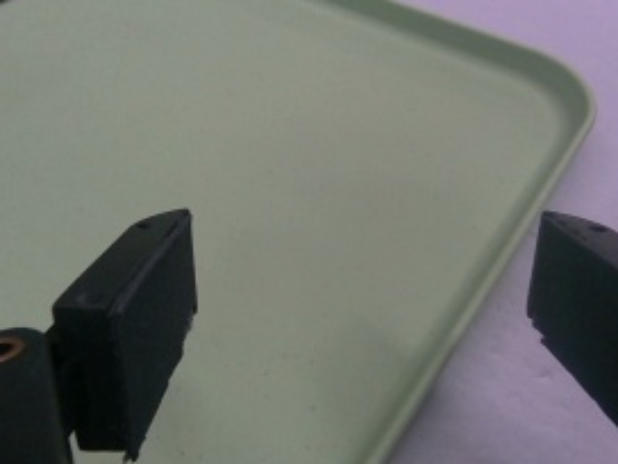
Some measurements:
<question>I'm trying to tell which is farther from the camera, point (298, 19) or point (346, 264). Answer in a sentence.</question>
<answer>Checking point (298, 19) against point (346, 264), the farther from the camera turns out to be point (298, 19).</answer>
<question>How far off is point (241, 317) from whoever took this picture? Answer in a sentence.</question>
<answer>The distance between the camera and point (241, 317) comes out to 15.2cm.</answer>
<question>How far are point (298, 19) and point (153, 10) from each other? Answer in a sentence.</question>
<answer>The segment joining point (298, 19) and point (153, 10) has a length of 7.6cm.</answer>
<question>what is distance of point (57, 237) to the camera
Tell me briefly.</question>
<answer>The camera sees point (57, 237) at a depth of 17.0cm.</answer>
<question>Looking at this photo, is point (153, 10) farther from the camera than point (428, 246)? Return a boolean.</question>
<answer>True</answer>
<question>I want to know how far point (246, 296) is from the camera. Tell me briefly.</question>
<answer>Point (246, 296) has a depth from the camera of 15.6cm.</answer>
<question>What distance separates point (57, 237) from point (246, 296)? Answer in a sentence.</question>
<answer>The actual distance between point (57, 237) and point (246, 296) is close to 7.0cm.</answer>
